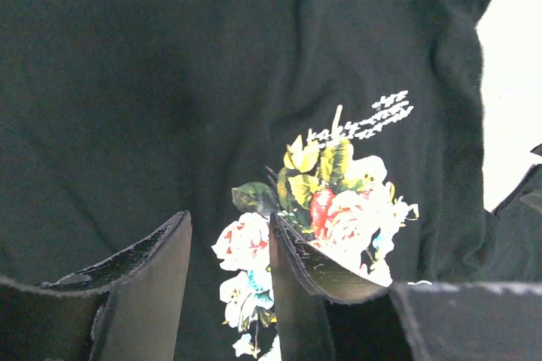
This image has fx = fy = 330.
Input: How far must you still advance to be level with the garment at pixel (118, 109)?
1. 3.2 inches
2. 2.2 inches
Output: 1
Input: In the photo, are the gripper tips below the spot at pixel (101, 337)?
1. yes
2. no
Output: 2
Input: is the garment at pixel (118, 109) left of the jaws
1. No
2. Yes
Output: 2
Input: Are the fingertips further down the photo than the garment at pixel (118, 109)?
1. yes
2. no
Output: 1
